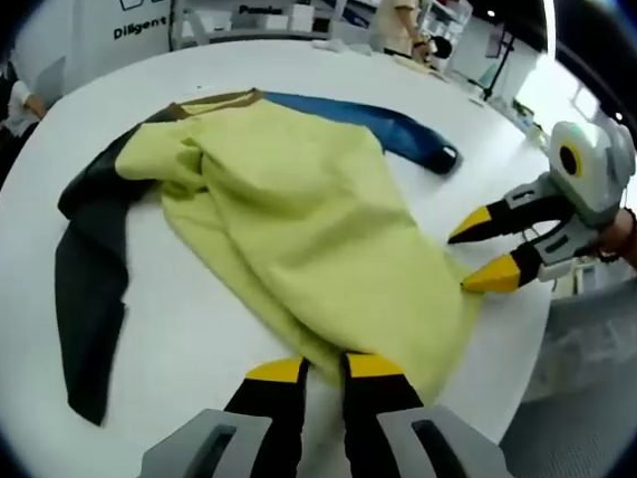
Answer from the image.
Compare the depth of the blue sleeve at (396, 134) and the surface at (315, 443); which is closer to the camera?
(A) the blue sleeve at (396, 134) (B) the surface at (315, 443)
B
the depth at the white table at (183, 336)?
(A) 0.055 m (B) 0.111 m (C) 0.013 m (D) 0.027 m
B
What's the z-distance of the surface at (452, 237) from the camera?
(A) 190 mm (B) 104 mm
A
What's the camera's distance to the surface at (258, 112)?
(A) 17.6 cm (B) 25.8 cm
B
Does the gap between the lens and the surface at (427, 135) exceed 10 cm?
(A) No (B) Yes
B
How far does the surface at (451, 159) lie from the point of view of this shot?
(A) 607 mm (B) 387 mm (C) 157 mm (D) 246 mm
D
